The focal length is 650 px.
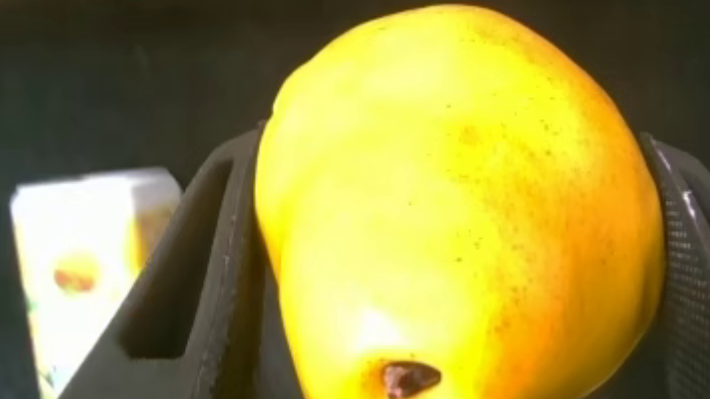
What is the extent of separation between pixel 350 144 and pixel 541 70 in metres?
0.03

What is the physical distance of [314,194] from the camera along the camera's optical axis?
0.09m

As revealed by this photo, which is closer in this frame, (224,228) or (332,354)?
(332,354)

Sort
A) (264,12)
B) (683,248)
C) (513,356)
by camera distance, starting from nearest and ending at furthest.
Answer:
(513,356) < (683,248) < (264,12)

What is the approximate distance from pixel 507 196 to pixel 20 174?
0.23m

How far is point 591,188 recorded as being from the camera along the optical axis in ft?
0.28

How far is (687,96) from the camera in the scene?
0.686 ft

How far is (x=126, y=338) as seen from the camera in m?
0.09

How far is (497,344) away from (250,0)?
0.19m

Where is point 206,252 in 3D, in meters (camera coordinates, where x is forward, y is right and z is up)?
(0.099, -0.022, -0.008)

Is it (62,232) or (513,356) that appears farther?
(62,232)

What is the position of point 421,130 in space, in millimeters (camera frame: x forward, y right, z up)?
(84, 9, 9)

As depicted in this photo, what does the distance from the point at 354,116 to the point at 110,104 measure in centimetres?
17.8

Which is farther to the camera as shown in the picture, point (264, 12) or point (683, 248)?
point (264, 12)

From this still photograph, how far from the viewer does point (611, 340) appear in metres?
0.09

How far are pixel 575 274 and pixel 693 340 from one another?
2.7cm

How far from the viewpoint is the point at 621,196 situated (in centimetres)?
9.1

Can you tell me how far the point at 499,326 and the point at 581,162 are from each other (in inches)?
1.12

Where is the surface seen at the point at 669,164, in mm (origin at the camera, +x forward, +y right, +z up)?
(107, 54, 6)

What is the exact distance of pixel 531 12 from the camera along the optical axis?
215 millimetres

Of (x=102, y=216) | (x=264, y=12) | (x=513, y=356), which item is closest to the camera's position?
(x=513, y=356)

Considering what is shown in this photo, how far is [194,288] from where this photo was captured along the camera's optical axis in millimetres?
95

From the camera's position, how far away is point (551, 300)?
77 mm
